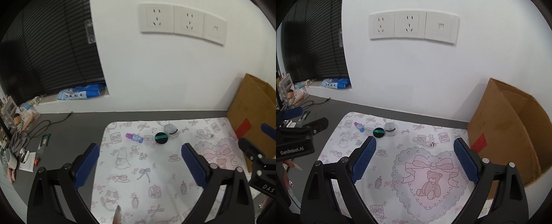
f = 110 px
the depth at the blue packet located at column 81, row 93?
Roughly 35 centimeters from the viewpoint.
the depth at the patterned cloth located at column 155, row 172?
Roughly 26 centimeters from the viewpoint.
the depth at the grey table located at column 72, row 130?
Roughly 38 centimeters from the viewpoint.
the depth at pixel column 221, row 165?
Roughly 24 centimeters from the viewpoint.
